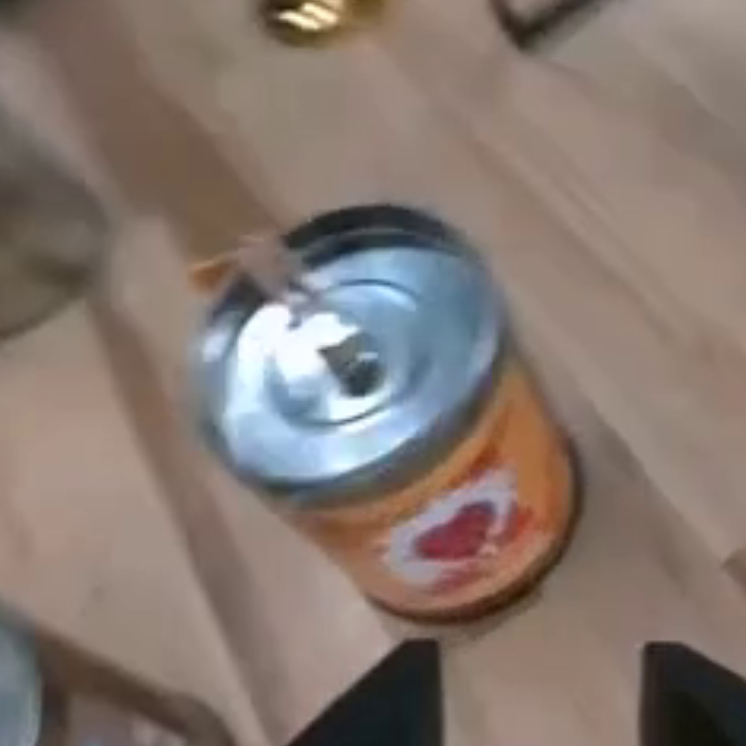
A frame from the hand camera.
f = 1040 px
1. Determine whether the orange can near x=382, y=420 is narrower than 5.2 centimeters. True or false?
False
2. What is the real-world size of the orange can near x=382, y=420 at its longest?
About 11.4 centimeters, I think.
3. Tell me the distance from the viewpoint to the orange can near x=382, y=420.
It's about 22.1 centimeters away.
